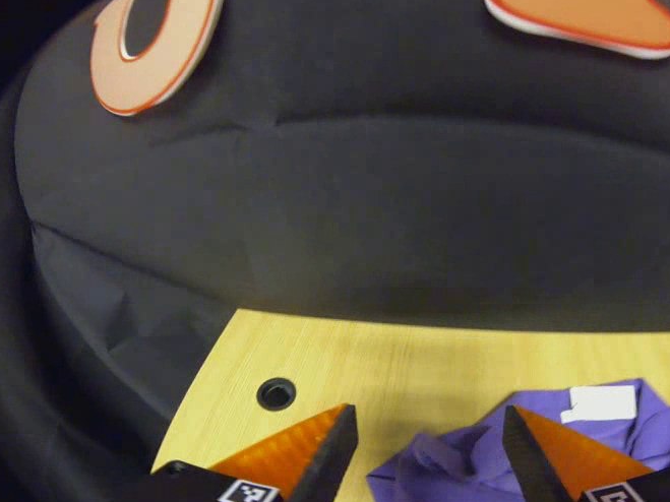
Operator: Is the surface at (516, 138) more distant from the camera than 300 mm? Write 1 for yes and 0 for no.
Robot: 0
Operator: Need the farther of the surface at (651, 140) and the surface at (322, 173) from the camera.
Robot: The surface at (322, 173), it's more distant.
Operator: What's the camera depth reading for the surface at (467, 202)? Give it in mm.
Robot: It's 231 mm away.
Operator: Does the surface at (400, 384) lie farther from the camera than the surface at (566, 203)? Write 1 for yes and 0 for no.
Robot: 1
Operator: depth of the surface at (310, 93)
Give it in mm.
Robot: The surface at (310, 93) sits about 208 mm away.
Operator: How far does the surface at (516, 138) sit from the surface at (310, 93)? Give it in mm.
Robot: 145 mm
